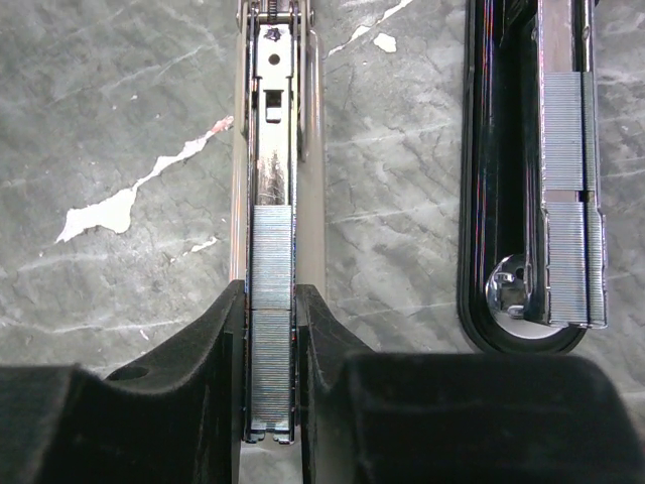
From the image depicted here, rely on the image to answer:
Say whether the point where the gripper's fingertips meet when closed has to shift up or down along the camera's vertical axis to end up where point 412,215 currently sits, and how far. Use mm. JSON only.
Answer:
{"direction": "up", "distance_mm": 28}

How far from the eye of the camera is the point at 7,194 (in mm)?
174

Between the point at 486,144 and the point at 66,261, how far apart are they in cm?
16.6

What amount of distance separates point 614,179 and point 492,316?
6.4cm

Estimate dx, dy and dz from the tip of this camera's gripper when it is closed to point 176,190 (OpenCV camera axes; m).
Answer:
(-0.041, -0.038, 0.020)

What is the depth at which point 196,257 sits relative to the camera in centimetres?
16.7

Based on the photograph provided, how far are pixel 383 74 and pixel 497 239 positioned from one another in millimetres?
73

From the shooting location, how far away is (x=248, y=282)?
130 mm

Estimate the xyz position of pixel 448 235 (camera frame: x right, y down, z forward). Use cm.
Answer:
(4.5, -0.2, 16.0)

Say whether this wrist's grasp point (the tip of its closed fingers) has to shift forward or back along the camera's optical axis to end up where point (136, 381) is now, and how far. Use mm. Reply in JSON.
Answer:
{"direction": "back", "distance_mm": 80}

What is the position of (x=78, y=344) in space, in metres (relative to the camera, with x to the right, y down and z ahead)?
(-0.098, 0.041, 0.168)

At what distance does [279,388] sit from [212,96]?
0.114 metres

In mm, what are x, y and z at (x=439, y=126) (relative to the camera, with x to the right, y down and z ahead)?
(43, -42, 162)

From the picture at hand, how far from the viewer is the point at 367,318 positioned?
16.1cm

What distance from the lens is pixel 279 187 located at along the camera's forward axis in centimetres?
13.3

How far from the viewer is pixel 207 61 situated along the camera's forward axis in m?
0.171

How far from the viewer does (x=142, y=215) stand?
0.169 metres

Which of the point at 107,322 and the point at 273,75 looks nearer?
the point at 273,75

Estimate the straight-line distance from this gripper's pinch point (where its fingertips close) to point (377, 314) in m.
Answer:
0.039

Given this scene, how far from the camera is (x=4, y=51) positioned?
0.585 feet

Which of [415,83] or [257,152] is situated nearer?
[257,152]

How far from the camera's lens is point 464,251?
15.5cm

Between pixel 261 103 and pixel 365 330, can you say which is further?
pixel 365 330

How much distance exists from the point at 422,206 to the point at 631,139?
74 mm

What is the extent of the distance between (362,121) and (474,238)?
0.058 meters
